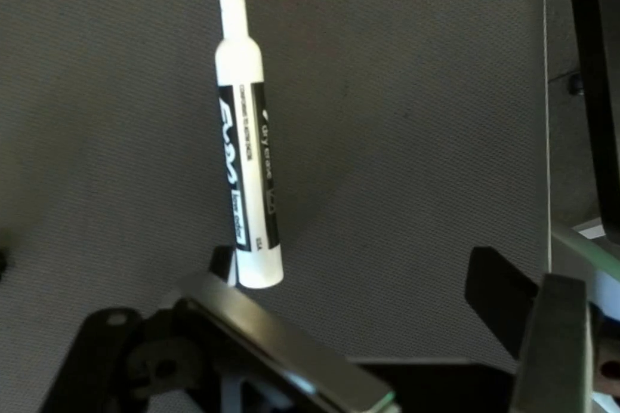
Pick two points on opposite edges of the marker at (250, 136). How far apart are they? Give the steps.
True span ~ 1.7 cm
Endpoints: (222, 140), (268, 135)
Span in pixels = sqrt((268 - 222)**2 + (140 - 135)**2) = 46 px
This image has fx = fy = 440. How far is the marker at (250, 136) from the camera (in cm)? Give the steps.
Distance from the camera = focal length * true span / span in pixels = 440 * 1.7 / 46 = 16.3 cm
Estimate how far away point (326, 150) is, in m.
0.184
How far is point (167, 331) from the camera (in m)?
0.109
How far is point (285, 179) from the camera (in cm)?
18.4
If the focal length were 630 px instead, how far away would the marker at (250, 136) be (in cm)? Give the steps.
Distance from the camera = focal length * true span / span in pixels = 630 * 1.7 / 46 = 23.3 cm
